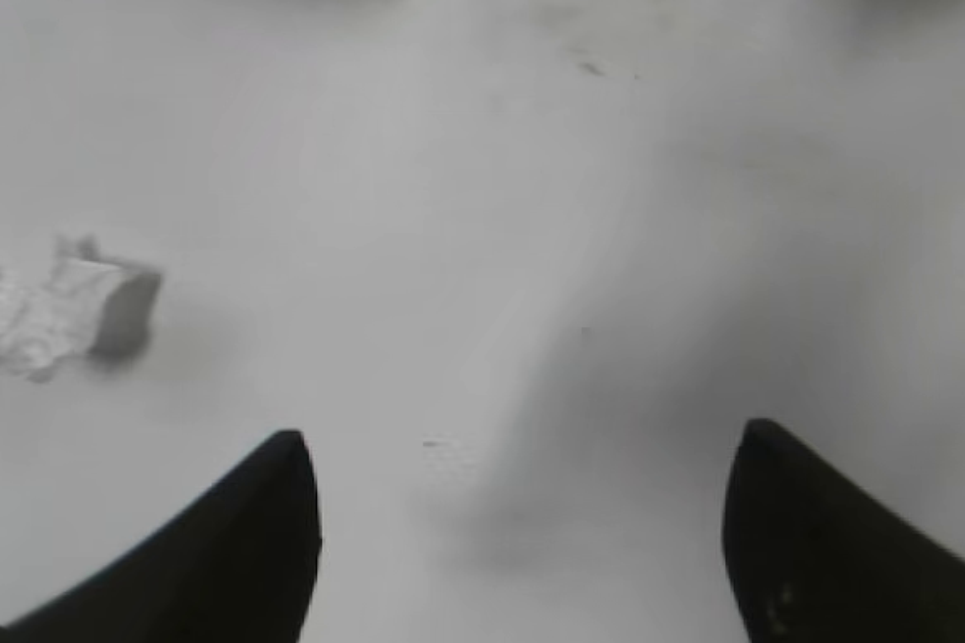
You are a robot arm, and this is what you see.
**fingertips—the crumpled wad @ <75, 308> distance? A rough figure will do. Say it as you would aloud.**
one hundred ninety-three millimetres

